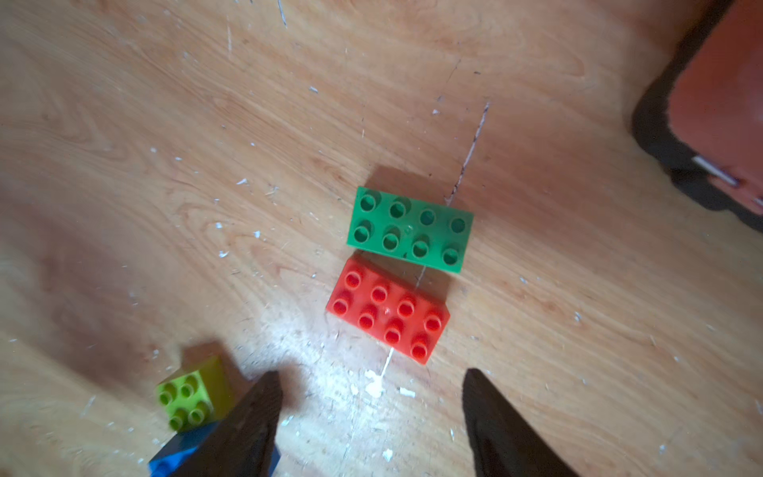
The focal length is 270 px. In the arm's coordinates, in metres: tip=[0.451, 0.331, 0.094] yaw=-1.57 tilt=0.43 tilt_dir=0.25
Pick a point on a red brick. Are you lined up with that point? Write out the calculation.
Red brick: pixel (388, 317)
Spot straight below the gripper: (386, 327)
Gap right in the picture ~ 0.001 m
Gap up in the picture ~ 0.004 m
Picture right, in the arm's axes = (cos(yaw), sin(yaw)) = (cos(-1.57), sin(-1.57)) = (0.001, -1.000)
Picture up, in the arm's axes = (-sin(yaw), cos(yaw)) = (1.000, 0.001)
Move = gap right * picture right + gap up * picture up = 0.001 * (0.001, -1.000) + 0.004 * (1.000, 0.001) = (0.004, -0.001) m
Goal = tip + move = (0.451, 0.331) + (0.004, -0.001) = (0.455, 0.330) m
Length of the move = sqrt(0.004**2 + (-0.001)**2) = 0.004 m
Lined up (within 0.02 m)? 0.004 < 0.02, so yes
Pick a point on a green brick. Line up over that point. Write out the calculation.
Green brick: pixel (410, 229)
Spot straight below the gripper: (386, 327)
Gap right in the picture ~ 0.013 m
Gap up in the picture ~ 0.050 m
Picture right, in the arm's axes = (cos(yaw), sin(yaw)) = (cos(-1.57), sin(-1.57)) = (0.001, -1.000)
Picture up, in the arm's axes = (-sin(yaw), cos(yaw)) = (1.000, 0.001)
Move = gap right * picture right + gap up * picture up = 0.013 * (0.001, -1.000) + 0.050 * (1.000, 0.001) = (0.050, -0.013) m
Goal = tip + move = (0.451, 0.331) + (0.050, -0.013) = (0.501, 0.318) m
Length of the move = sqrt(0.050**2 + (-0.013)**2) = 0.052 m
Lined up to begin with (within 0.02 m)? 0.052 >= 0.02, so no
